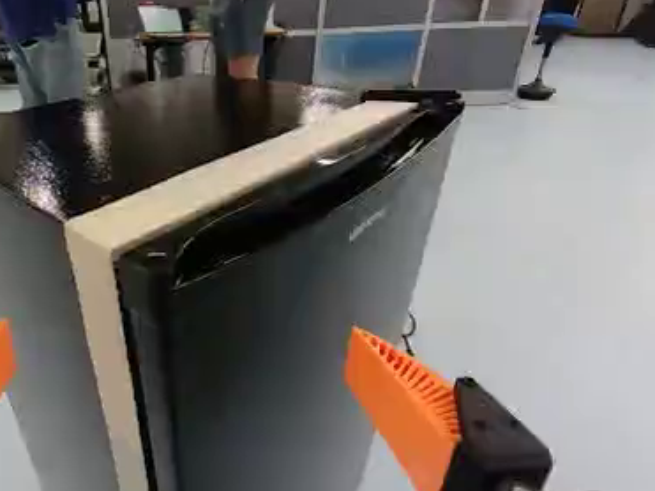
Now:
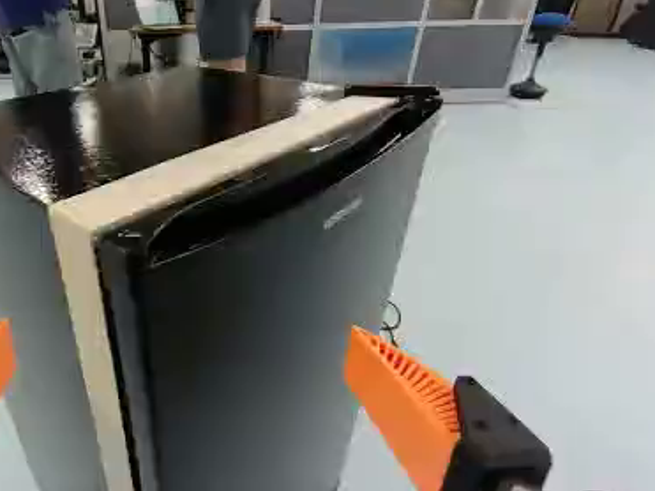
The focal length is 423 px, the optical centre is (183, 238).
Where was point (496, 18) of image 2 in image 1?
[502, 19]
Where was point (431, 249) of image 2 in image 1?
[443, 254]
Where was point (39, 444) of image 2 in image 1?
[51, 462]
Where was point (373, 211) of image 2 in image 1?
[397, 219]
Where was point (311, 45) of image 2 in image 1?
[315, 50]
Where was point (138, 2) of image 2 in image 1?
[142, 10]
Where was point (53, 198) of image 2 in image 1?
[68, 214]
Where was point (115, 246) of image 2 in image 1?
[137, 266]
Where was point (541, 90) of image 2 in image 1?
[548, 91]
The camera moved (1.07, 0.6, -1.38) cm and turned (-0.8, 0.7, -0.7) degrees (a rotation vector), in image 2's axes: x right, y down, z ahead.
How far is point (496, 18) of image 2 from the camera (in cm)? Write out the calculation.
Same point in image 1: (502, 19)
Lens distortion: small
Corrected for the turn = (502, 19) rotated by (0.8, -0.7, 0.7) degrees = (499, 17)
Parallax in x = 499 − 496 = 3 px, too small to triangulate
Depth by eye ≈ 333.9 cm
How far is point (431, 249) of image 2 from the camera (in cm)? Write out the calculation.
Same point in image 1: (443, 254)
Lens distortion: small
Corrected for the turn = (443, 254) rotated by (0.8, -0.7, 0.7) degrees = (436, 251)
Parallax in x = 436 − 431 = 5 px, too small to triangulate
Depth by eye ≈ 169.3 cm
